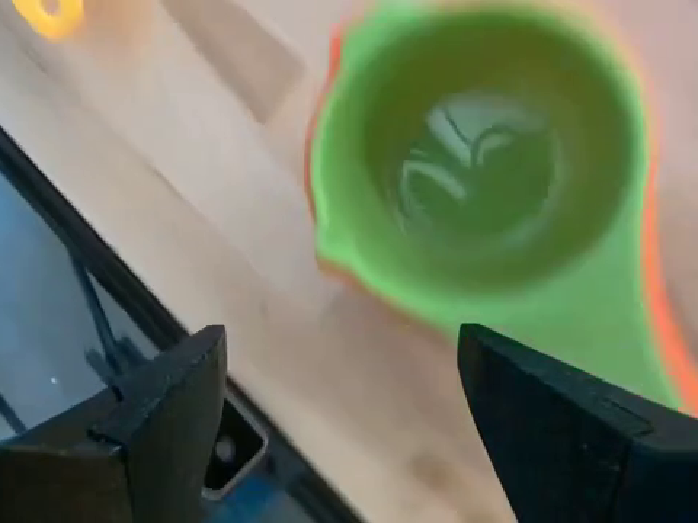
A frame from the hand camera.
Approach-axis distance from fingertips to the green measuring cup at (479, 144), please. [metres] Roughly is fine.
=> 0.06 m
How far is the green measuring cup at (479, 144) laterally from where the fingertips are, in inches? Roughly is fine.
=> 2 in right
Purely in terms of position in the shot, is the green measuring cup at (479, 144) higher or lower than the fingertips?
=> higher
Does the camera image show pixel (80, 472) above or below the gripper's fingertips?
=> below
